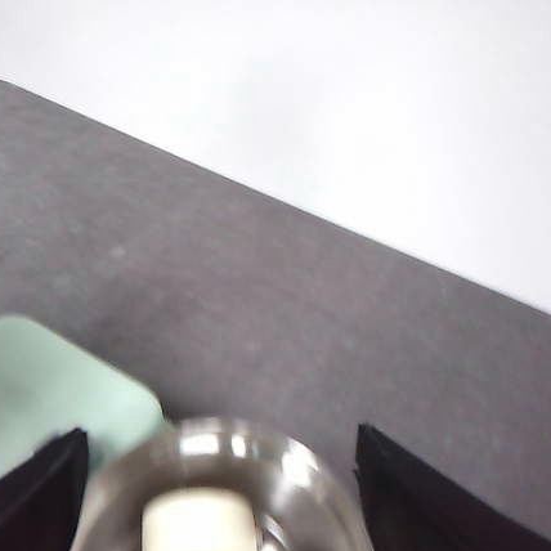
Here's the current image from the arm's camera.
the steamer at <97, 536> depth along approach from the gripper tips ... 13.2 cm
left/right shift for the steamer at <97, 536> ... Left 6.4 cm
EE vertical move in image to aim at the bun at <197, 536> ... Down
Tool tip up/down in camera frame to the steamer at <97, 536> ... Down
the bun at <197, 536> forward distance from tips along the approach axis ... 13.2 cm
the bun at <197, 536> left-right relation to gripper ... Left
